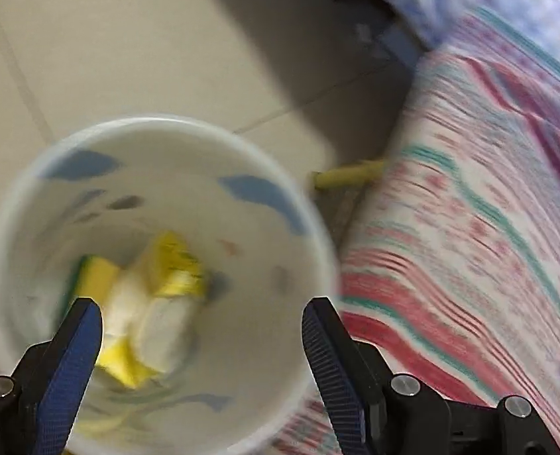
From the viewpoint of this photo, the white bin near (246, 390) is 23 centimeters away.
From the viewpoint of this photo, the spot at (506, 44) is 41 centimeters away.
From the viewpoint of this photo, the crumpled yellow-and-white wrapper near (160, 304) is 29 centimeters away.
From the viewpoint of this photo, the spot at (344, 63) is 76 centimeters away.
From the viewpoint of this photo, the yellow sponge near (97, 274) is 28 centimeters away.
